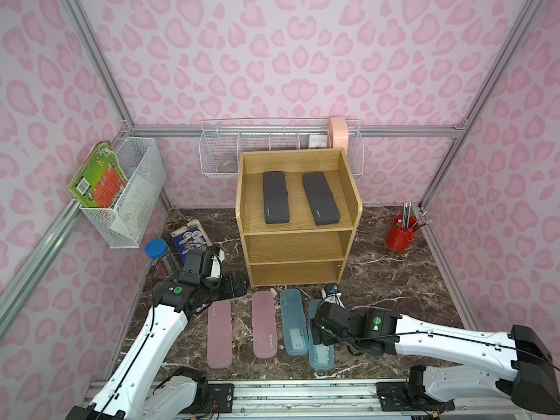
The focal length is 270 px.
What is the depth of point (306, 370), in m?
0.799
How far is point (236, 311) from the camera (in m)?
0.920
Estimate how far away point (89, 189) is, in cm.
69.6
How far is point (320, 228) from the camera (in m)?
0.731
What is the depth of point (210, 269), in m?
0.626
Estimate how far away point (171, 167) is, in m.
1.121
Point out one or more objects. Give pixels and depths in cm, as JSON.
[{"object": "blue-lid pencil tube", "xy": [164, 263], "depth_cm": 87.5}, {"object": "white mesh side basket", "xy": [123, 225], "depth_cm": 73.6}, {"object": "red pen holder cup", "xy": [402, 231], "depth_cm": 102.3}, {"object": "green red book", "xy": [99, 180], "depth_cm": 73.4}]
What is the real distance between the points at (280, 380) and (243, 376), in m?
0.111
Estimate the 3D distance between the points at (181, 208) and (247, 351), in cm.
74.7
